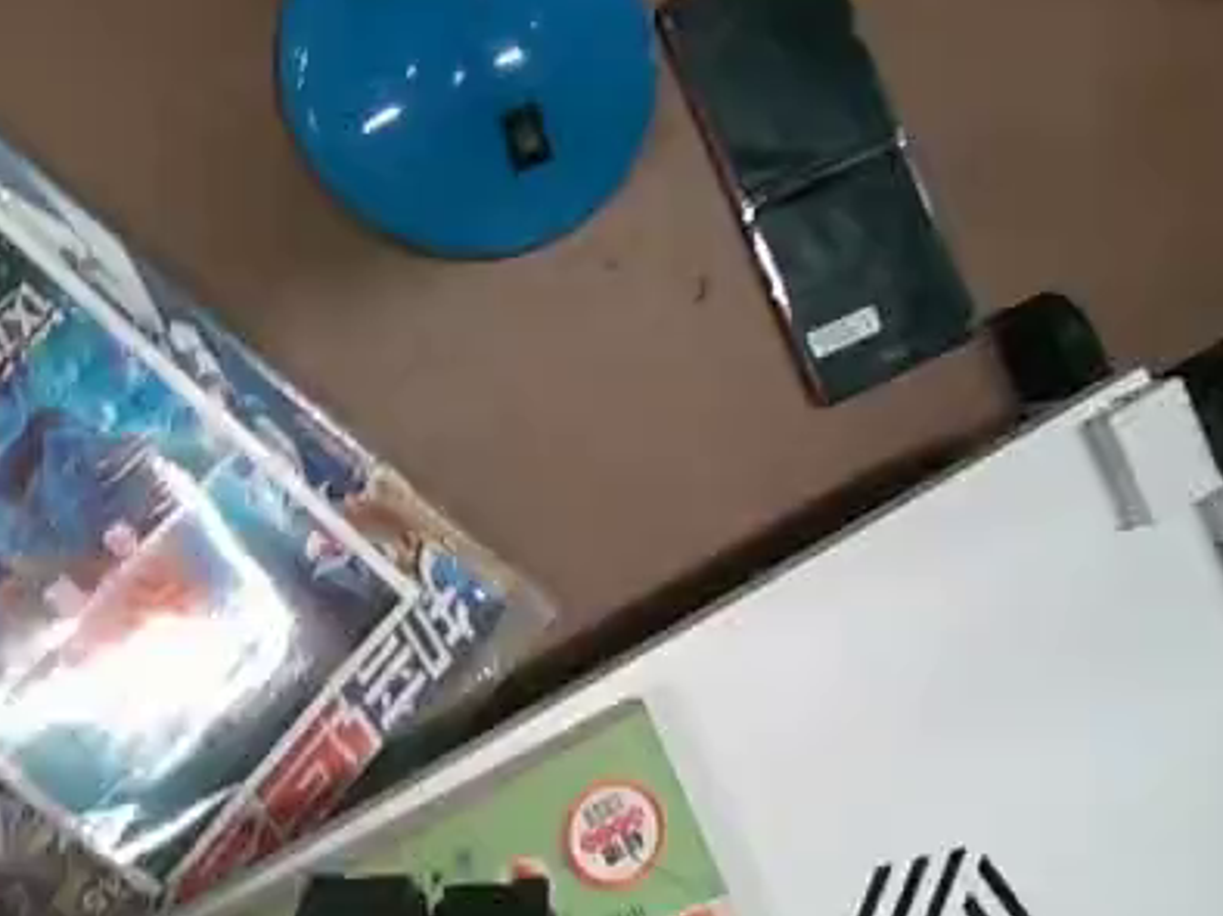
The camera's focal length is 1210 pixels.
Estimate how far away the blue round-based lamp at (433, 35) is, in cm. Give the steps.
Physical size ≈ 13.8 cm
Edge pixels: (277, 35), (653, 35)
Size in pixels = 653 − 277 = 376 px
Distance from the camera = focal length × physical size / size in pixels = 1210 × 13.8 / 376 = 44.4 cm
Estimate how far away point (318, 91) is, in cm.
42.6
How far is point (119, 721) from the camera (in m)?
0.40
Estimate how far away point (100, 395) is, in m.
0.41
